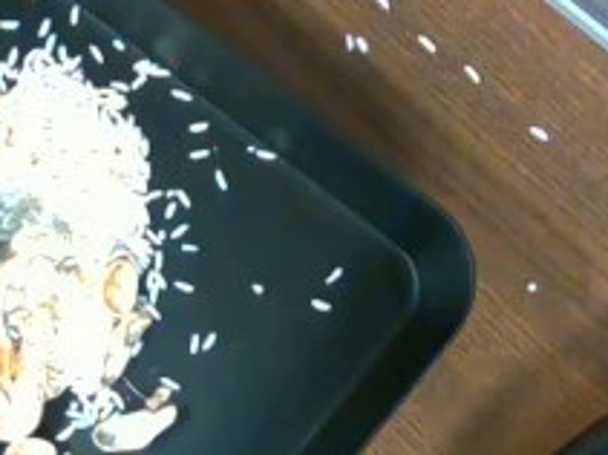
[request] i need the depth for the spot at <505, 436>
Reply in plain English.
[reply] The depth of the spot at <505, 436> is 30.6 centimetres.
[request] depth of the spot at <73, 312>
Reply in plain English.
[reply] Measured from the camera, the spot at <73, 312> is 29.8 centimetres away.
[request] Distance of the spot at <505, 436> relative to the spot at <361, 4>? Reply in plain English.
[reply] In the real scene, the spot at <361, 4> and the spot at <505, 436> are separated by 14.9 centimetres, point to point.
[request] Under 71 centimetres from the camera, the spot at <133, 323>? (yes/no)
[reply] yes
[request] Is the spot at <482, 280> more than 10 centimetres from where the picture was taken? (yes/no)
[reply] yes
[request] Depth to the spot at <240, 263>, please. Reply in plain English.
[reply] Measured from the camera, the spot at <240, 263> is 30.8 centimetres away.
